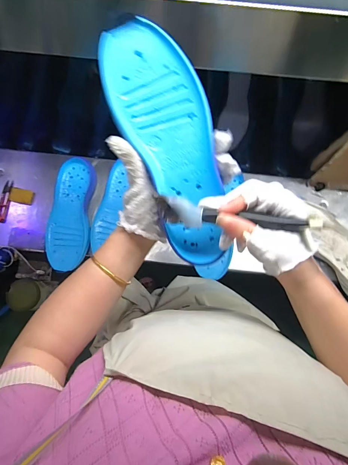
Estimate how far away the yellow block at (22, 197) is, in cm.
70.2
